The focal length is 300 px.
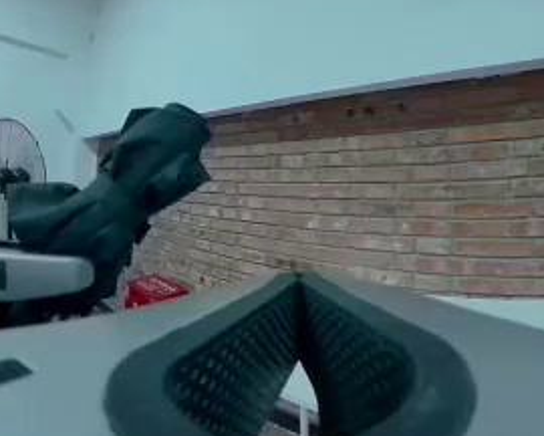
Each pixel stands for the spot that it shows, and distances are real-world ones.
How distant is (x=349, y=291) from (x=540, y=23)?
2.991ft

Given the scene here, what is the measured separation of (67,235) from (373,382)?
223 millimetres

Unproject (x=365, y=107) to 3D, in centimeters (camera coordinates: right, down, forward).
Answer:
(32.7, -36.9, 97.5)

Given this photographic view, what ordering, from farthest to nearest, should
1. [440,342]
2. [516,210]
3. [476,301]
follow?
[476,301] → [516,210] → [440,342]

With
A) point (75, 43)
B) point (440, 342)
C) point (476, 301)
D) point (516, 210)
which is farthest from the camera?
point (75, 43)

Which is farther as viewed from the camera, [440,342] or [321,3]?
[321,3]

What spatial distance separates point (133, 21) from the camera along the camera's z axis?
170.9 centimetres

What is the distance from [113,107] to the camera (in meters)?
1.85

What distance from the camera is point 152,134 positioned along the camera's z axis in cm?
25.3

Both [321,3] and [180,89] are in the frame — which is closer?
[321,3]

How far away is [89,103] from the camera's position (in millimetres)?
2126

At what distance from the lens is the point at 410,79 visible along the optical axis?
0.76 metres

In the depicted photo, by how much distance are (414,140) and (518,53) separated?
0.41 meters

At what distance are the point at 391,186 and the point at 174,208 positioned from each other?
1175mm

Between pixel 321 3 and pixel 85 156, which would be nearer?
pixel 321 3

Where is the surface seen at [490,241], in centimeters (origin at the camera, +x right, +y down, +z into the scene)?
(62.8, 10.6, 79.3)

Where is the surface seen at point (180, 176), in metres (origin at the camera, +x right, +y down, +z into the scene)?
(-0.079, -0.033, 0.261)

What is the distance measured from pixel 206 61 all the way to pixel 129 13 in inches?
44.42

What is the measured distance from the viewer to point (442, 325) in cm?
8.1

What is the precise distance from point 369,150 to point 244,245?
683 mm

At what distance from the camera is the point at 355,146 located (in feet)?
3.34

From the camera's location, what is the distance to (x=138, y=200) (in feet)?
0.83

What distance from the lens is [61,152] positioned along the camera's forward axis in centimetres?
218.8
